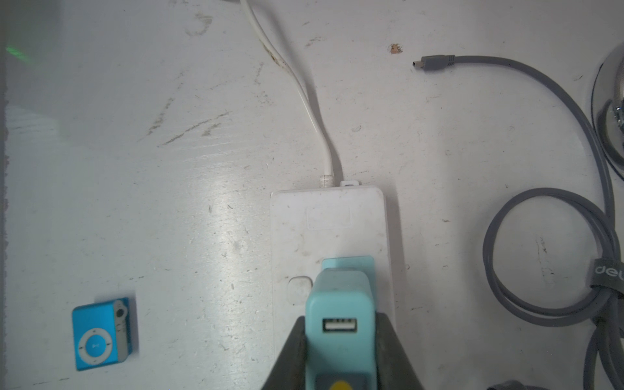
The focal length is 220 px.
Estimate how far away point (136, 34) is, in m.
0.19
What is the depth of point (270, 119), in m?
0.18
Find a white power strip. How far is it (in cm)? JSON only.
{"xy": [328, 222], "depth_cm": 14.8}
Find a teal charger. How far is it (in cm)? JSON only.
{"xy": [341, 366], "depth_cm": 6.5}
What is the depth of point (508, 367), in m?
0.17
